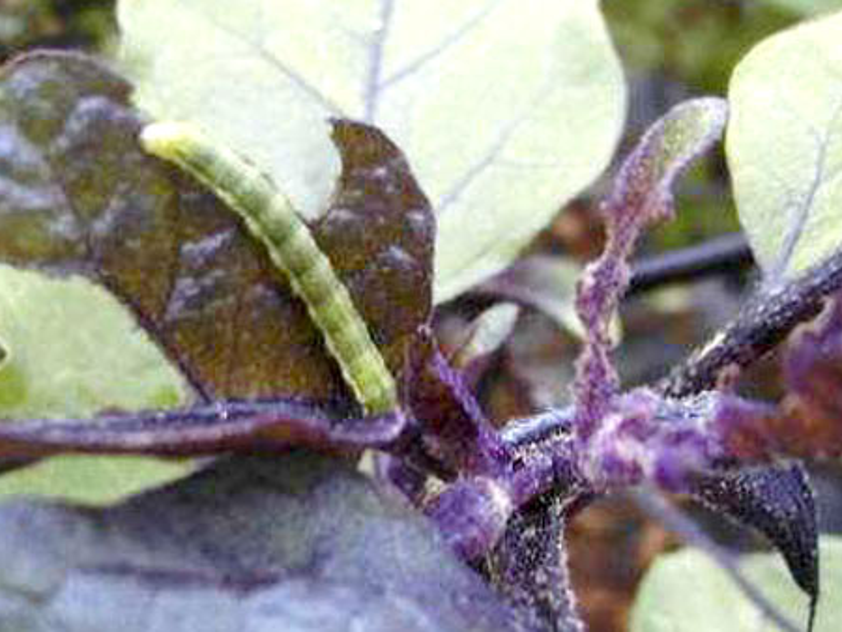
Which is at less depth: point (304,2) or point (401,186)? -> point (401,186)
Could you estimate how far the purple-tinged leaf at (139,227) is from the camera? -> around 21.2 cm
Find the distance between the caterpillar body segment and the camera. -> around 21.4 cm
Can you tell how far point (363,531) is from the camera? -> around 19.8 cm
